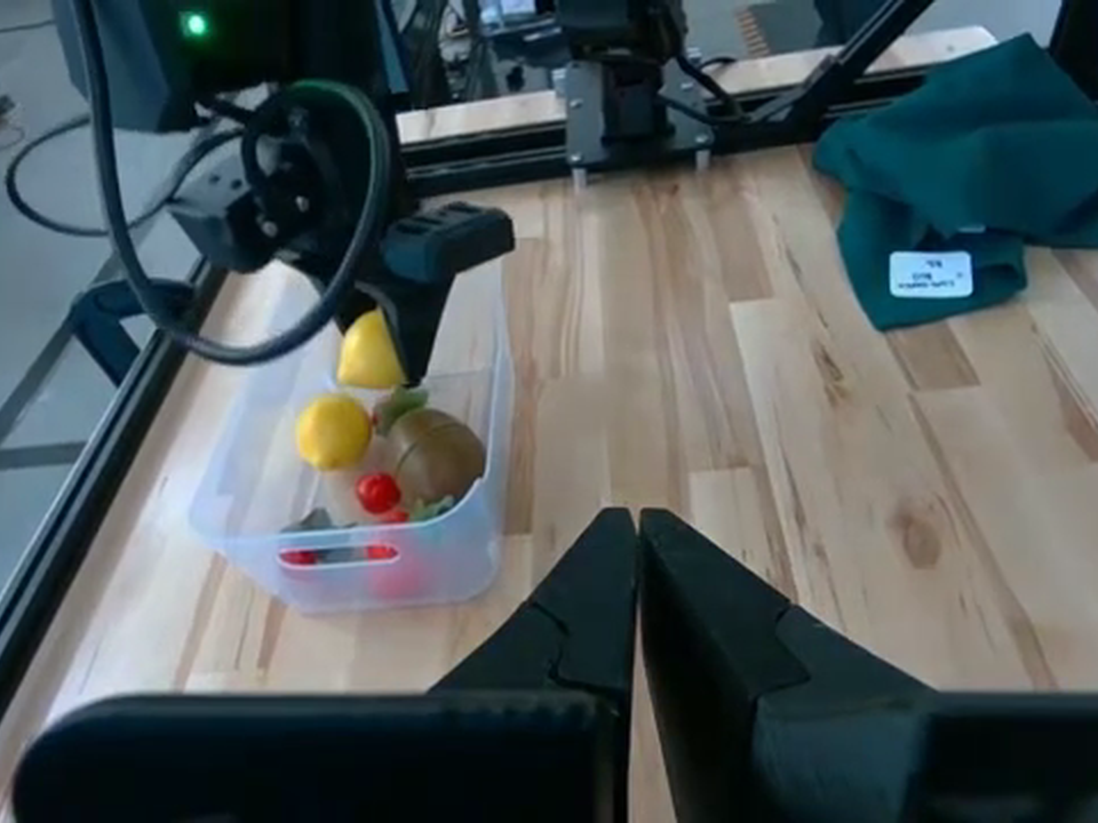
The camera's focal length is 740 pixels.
**Quick one: is the yellow lemon at x=332, y=426 under 0.1 m wide?**
Yes

